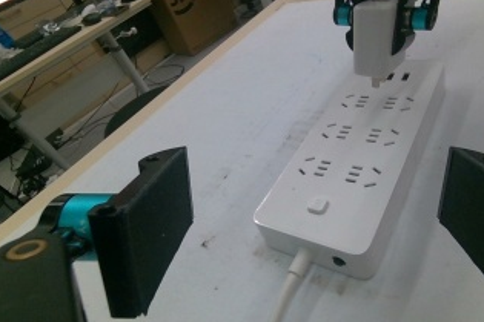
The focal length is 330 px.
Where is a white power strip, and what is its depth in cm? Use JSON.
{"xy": [332, 204], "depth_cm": 22.5}
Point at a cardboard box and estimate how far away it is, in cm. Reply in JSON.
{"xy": [191, 11], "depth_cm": 241.9}
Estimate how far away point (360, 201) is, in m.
0.220
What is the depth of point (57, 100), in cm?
162.5
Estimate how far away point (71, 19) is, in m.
1.441
